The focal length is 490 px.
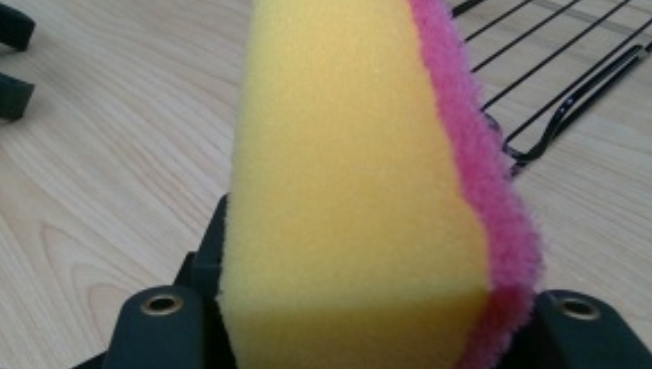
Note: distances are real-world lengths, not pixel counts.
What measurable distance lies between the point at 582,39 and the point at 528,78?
0.054 metres

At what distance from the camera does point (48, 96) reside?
0.283 metres

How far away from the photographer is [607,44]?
0.979 ft

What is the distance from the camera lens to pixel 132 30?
1.087ft

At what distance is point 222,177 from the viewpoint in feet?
0.759

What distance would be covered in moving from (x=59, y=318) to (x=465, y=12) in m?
0.291

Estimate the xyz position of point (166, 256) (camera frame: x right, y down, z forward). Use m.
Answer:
(-0.066, 0.030, 0.200)

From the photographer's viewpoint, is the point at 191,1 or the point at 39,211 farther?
the point at 191,1

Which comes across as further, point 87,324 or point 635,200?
point 635,200

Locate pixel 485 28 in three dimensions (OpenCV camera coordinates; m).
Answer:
(0.097, -0.096, 0.312)

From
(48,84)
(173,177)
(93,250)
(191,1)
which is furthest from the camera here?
(191,1)

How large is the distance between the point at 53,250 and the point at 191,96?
4.51 inches

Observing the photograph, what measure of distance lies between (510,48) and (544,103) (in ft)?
0.172

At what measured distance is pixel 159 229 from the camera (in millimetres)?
211

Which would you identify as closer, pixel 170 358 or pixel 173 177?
pixel 170 358

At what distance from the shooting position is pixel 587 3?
1.087 ft

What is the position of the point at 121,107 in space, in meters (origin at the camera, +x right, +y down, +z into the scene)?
(-0.115, -0.043, 0.273)

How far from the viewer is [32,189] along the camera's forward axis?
0.231 meters

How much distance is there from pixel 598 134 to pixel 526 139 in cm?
3.5

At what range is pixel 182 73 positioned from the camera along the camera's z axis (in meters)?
0.293

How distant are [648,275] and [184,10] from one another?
0.314 metres

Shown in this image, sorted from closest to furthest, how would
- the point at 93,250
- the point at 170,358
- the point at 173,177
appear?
the point at 170,358
the point at 93,250
the point at 173,177

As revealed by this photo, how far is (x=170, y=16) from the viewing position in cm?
34.2
